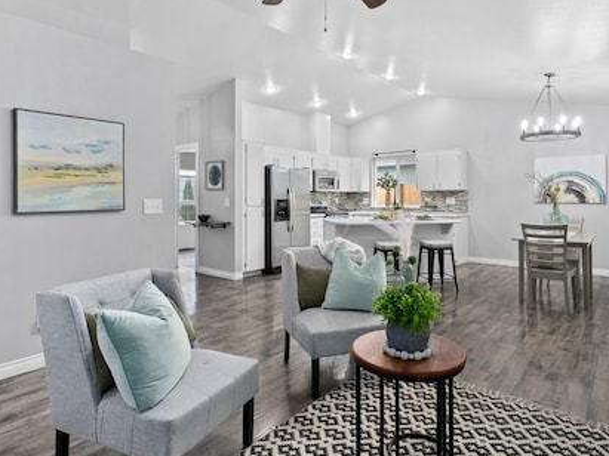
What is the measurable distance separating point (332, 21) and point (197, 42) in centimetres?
176

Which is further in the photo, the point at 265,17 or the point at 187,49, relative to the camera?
the point at 187,49

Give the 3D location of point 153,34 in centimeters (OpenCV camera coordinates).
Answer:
(-163, -210, 471)

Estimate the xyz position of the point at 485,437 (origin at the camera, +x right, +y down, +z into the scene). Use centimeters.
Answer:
(93, 106, 231)

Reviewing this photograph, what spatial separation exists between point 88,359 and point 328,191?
683cm

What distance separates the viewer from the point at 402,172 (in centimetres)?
869

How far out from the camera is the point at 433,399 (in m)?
2.74

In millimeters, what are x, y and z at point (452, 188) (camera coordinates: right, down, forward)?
(2699, -729, 7857)

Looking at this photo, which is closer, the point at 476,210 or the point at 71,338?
the point at 71,338

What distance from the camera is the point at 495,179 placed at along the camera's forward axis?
7.54 m

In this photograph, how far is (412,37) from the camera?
4311 millimetres

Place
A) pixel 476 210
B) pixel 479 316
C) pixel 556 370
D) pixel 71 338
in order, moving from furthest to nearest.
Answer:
1. pixel 476 210
2. pixel 479 316
3. pixel 556 370
4. pixel 71 338

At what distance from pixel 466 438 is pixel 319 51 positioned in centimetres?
477

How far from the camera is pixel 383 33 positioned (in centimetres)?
428

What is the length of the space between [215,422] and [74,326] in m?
0.71

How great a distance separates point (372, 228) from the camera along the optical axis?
18.9 ft

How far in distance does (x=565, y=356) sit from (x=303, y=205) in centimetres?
454

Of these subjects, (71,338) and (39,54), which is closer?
(71,338)

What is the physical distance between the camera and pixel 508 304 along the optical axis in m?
4.94

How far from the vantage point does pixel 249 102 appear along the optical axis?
728cm

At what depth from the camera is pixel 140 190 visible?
3.96 m

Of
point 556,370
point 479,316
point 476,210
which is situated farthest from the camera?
point 476,210

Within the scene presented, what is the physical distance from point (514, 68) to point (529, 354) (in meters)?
3.31
